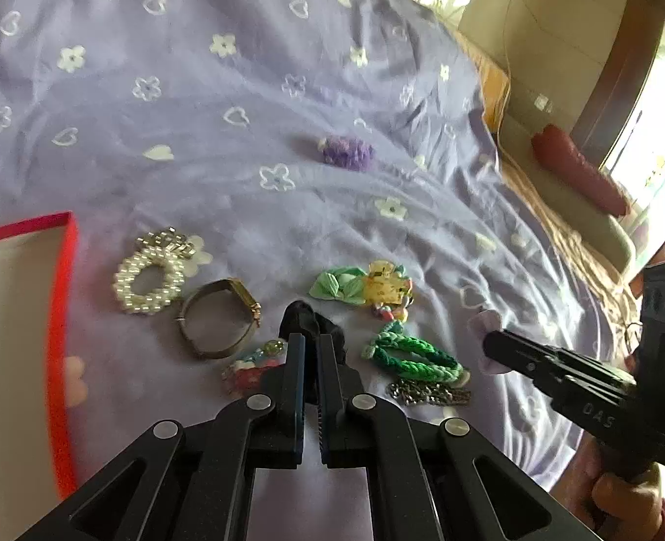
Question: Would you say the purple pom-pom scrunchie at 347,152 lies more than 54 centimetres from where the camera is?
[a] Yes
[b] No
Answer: [b]

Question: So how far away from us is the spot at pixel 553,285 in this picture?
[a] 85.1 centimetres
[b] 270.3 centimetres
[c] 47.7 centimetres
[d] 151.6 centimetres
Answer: [c]

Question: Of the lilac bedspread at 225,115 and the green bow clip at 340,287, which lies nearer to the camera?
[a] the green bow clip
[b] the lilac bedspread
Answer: [a]

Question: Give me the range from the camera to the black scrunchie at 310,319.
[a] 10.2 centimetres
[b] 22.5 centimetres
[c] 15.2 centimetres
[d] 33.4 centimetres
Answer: [c]

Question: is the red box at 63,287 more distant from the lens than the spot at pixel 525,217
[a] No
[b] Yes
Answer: [a]

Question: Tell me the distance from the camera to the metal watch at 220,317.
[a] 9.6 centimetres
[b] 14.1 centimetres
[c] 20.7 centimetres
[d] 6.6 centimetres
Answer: [c]

